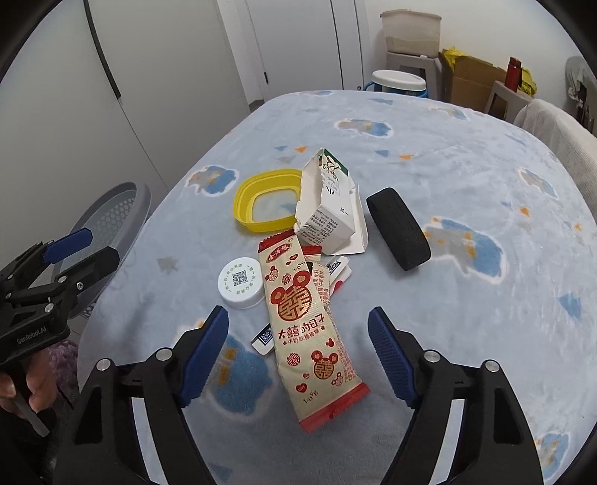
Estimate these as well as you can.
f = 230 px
### quick check: point [271, 284] or point [254, 263] closer to cam?
Point [271, 284]

### Can you tell how far point [397, 91] is from the camera?
Approximately 76.0 centimetres

### Checking: how far is point [411, 87] from point [483, 287]?
Approximately 99.0 centimetres

### how far away is point [156, 341] from the camera in this shot
Approximately 15.4 centimetres

### What distance is point [436, 344] from the camera at?
Approximately 12.1 centimetres

### What distance separates point [483, 287] from the camera?
Approximately 13.4 centimetres

### What depth does the camera see point [411, 87] at?
Approximately 71.2 centimetres

### Find the real distance, not the image one, between point [271, 284] and point [254, 263].
Approximately 3.5 centimetres

